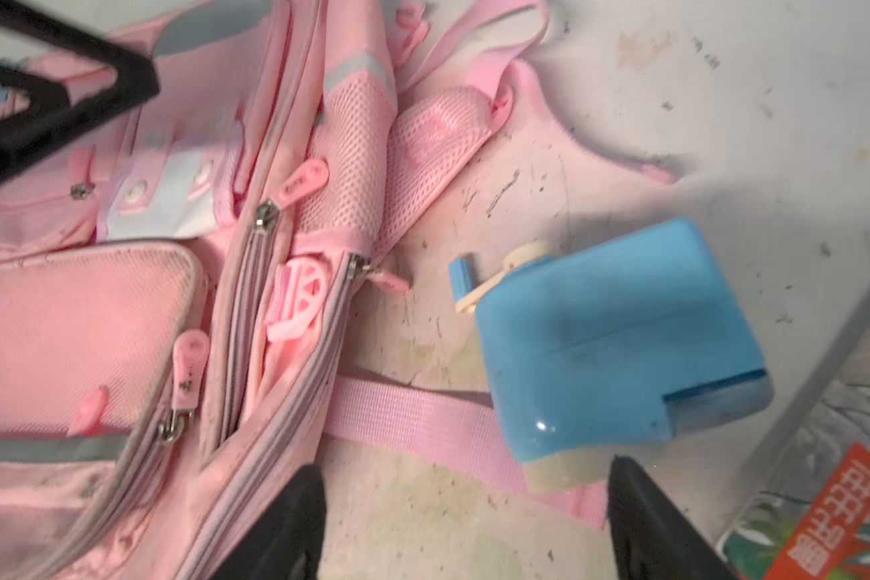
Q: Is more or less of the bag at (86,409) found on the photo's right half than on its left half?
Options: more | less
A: less
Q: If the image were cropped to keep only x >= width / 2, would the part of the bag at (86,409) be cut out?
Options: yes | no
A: yes
